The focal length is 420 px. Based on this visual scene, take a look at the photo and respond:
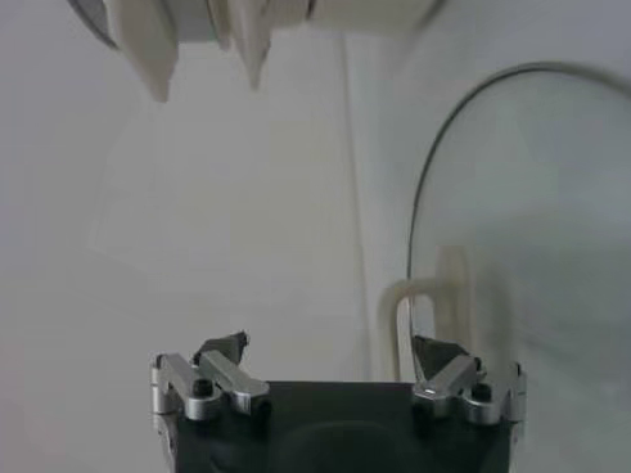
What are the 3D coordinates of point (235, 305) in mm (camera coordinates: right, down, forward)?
(-104, 90, 552)

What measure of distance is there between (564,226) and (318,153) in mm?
411

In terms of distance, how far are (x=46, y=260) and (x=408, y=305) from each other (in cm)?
46.0

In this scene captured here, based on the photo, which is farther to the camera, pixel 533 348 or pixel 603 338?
pixel 533 348

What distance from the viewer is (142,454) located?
0.54 meters

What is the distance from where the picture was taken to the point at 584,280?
0.578 feet

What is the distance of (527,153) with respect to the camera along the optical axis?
0.20m

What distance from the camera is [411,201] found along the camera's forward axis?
36.0 centimetres

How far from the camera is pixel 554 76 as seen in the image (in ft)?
0.59

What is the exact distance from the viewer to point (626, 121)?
0.485ft

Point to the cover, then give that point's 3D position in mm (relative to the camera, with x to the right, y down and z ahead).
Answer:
[569,257], at (110, 9, 182)

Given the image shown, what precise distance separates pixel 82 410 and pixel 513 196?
566 mm

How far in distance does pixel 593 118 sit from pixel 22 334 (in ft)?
2.08

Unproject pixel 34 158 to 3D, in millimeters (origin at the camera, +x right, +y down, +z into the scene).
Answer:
(-366, -101, 544)

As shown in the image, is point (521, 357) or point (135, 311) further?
point (135, 311)

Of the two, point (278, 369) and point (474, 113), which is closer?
point (474, 113)

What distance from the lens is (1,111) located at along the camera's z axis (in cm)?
54.0

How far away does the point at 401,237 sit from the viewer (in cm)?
39.2
